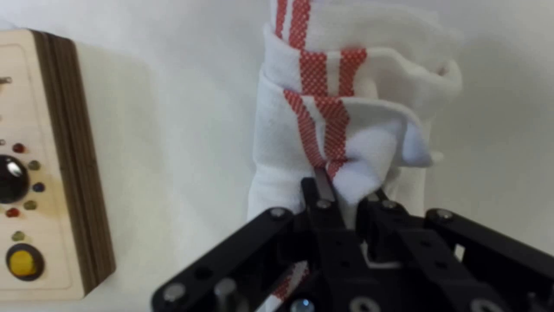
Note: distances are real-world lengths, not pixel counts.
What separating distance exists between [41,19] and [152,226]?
139 mm

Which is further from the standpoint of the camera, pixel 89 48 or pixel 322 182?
pixel 89 48

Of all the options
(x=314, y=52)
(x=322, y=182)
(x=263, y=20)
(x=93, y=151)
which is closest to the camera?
(x=314, y=52)

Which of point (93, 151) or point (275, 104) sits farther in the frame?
point (93, 151)

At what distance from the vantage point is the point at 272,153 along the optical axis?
157 millimetres

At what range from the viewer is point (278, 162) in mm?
159

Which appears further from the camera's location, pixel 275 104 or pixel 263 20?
pixel 263 20

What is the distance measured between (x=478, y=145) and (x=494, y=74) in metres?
0.038

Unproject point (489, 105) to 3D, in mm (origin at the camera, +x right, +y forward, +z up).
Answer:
(112, 168, 27)

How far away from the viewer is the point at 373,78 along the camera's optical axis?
5.26 inches

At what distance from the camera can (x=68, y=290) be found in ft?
0.605

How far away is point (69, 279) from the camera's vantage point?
18.3 centimetres

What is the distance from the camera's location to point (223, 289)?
0.084 meters

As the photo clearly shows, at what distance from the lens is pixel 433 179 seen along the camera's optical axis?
178 millimetres

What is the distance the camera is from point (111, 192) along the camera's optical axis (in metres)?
0.201

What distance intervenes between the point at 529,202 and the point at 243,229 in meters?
0.163

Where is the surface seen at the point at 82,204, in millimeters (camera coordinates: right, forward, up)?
(-112, 182, -27)

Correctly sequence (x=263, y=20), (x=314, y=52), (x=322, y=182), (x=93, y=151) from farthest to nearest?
(x=93, y=151), (x=263, y=20), (x=322, y=182), (x=314, y=52)

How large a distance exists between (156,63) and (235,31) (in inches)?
1.95

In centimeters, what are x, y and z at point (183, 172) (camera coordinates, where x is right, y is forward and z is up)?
(-5.8, 19.4, -1.0)

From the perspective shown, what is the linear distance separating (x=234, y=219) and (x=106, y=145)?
91mm

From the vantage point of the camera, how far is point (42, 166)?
0.560 feet

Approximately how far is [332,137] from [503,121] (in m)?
0.100
